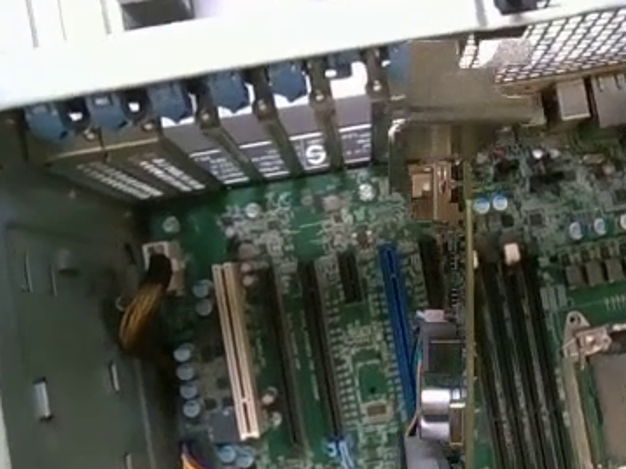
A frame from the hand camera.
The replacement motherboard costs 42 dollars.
Prompt: Ranking pixel (163,37) and pixel (602,55) by distance from the camera, which comes out farther? Answer in a sentence.
Response: Pixel (602,55) is further.

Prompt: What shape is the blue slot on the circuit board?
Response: It is a long, narrow rectangle.

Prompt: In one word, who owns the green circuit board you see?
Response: Unknown

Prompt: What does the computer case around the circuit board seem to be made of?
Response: It seems to be made of metal.

Prompt: depth from camera for the spot near (439,422)
[mm] Tell me briefly.
Response: Roughly 137 mm from the viewpoint.

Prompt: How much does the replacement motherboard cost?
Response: The replacement motherboard costs 42 dollars.

Prompt: Depth estimate for pixel (527,326), please. [mm] Answer in a sentence.
Response: It's about 337 mm away.

